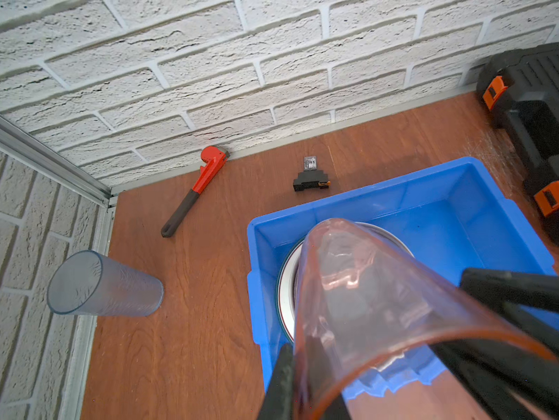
[request] Estimate, in the real 3D scene, the distance from the grey-blue tumbler seen at (100, 287) to the red-headed wrench seen at (195, 189).
[reply] Around 25.2 centimetres.
[request] From this photo, how wide is the grey-blue tumbler?
[reply] Roughly 8.5 centimetres.
[request] What's the distance to the white teal-rimmed plate from the camera position?
[reply] It's roughly 36.9 centimetres from the lens.
[request] Give me the depth of the red-headed wrench.
[reply] The depth is 52.4 centimetres.
